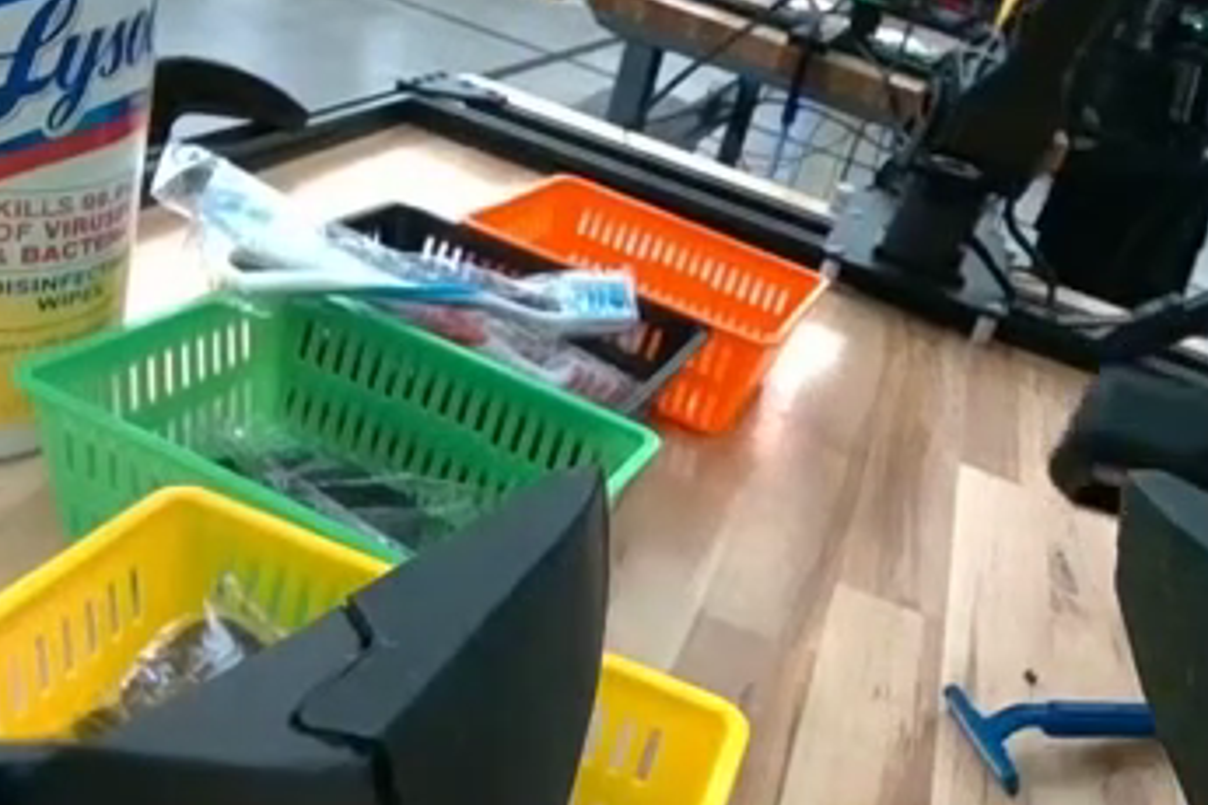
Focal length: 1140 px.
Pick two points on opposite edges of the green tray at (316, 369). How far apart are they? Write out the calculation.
Actual size ~ 17.5 cm
Edge pixels: (37, 408), (656, 450)
Size in pixels = sqrt((656 - 37)**2 + (450 - 408)**2) = 620 px
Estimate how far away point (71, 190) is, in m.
0.328
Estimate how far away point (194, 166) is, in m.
0.410
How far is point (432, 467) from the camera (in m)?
0.403
